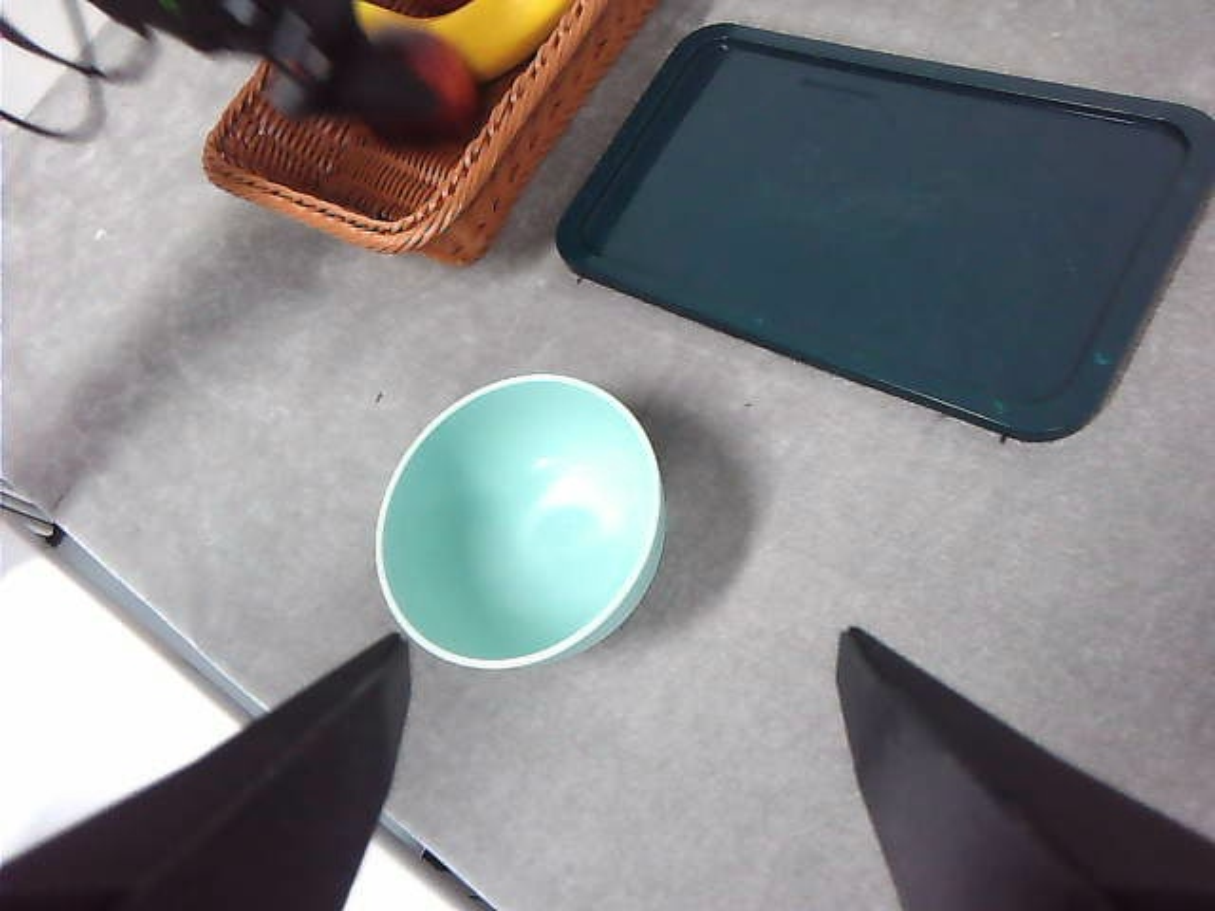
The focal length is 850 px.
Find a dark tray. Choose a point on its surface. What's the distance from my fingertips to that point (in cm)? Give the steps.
Where the fingertips would meet: at (629, 658), depth ≈ 12.3 cm
Dark tray: at (893, 211), depth ≈ 38.7 cm
Forward = object depth - fingertip depth = 38.7 - 12.3 = 26.4 cm
Right of the fingertips ≈ 12.1 cm
Down from the fingertips ≈ -13.9 cm
Straight-line distance = sqrt(forward^2 + right^2 + down^2) = sqrt(26.4^2 + 12.1^2 + (-13.9)^2) = 32.2 cm
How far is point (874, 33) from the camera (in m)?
0.435
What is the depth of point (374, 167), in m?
0.509
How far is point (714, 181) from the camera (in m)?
0.429
